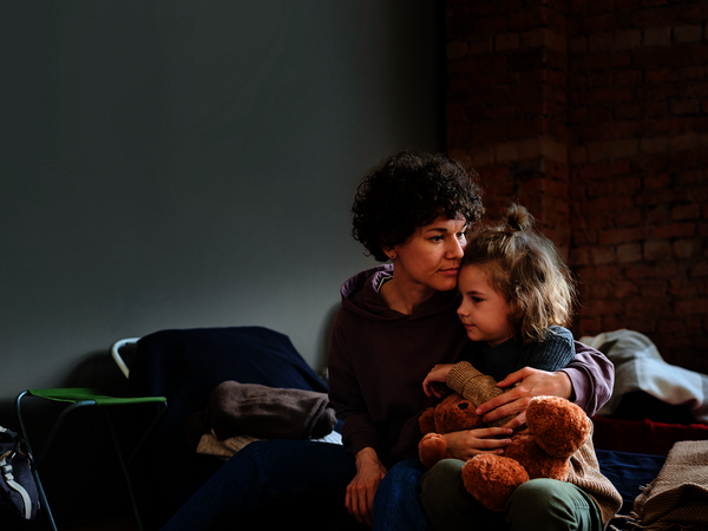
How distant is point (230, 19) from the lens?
3000 mm

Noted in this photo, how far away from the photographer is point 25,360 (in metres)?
2.33

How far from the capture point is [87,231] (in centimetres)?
249

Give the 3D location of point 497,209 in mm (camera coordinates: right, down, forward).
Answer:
(807, -315, 3745)

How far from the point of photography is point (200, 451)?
2.03 meters

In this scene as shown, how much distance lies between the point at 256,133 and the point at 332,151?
1.59ft

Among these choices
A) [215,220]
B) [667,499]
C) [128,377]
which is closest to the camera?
[667,499]

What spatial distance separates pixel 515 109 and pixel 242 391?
2.38 meters

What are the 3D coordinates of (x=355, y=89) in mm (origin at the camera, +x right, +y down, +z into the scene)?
(9, -948, 3581)

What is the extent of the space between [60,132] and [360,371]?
154cm

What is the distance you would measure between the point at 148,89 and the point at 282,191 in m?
0.78

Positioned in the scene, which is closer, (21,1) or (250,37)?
(21,1)

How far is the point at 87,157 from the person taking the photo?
2.51m

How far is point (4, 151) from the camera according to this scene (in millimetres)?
2294

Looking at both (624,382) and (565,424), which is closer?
(565,424)

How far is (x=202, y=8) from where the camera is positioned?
114 inches

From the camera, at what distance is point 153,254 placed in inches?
106

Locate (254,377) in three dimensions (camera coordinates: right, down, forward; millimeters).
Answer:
(-364, 407, 2420)

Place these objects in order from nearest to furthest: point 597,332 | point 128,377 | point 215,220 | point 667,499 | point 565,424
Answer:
point 565,424 < point 667,499 < point 128,377 < point 215,220 < point 597,332

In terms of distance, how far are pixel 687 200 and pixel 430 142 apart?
1450 mm

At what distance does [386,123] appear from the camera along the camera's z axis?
12.3ft

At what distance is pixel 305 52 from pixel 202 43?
0.61 m

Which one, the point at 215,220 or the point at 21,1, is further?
the point at 215,220
